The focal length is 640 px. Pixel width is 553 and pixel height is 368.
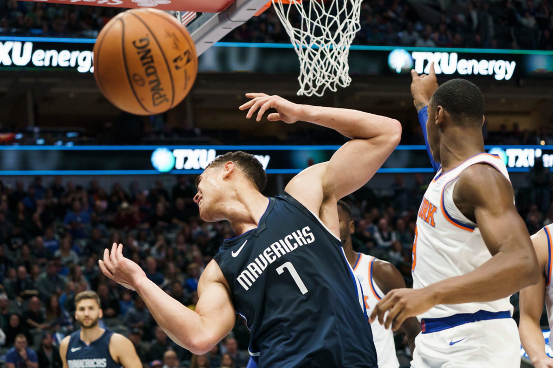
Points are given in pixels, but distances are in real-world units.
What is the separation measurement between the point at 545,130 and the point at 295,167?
6852 millimetres

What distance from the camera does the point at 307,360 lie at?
221cm

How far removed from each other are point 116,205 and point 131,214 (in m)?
0.59

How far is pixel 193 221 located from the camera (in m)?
12.4

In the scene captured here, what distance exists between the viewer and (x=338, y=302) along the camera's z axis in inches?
91.0

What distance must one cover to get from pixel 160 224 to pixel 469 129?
33.3ft

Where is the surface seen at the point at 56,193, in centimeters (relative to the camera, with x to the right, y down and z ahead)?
(-426, 18, 1233)

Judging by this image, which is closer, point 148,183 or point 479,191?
point 479,191

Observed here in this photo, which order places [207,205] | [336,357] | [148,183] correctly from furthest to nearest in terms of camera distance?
1. [148,183]
2. [207,205]
3. [336,357]

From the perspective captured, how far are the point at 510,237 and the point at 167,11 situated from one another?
11.2ft

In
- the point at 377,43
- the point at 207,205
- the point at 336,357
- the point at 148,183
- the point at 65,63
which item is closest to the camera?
the point at 336,357

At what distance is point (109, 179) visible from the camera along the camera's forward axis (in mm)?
15062

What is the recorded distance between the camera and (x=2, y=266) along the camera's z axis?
10.4 metres

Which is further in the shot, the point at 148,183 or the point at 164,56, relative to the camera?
the point at 148,183

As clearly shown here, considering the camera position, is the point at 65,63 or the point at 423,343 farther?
the point at 65,63

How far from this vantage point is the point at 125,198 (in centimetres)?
1273

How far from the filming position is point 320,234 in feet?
8.02

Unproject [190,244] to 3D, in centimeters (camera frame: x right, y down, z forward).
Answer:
(-160, 113, 1185)

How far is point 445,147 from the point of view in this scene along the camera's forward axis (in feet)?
8.53

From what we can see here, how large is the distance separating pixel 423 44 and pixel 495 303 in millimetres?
11640

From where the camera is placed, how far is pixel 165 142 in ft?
42.2

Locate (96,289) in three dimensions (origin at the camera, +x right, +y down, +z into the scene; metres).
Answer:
(-2.82, 1.65, 9.96)

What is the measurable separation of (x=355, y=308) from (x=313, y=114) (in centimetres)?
82
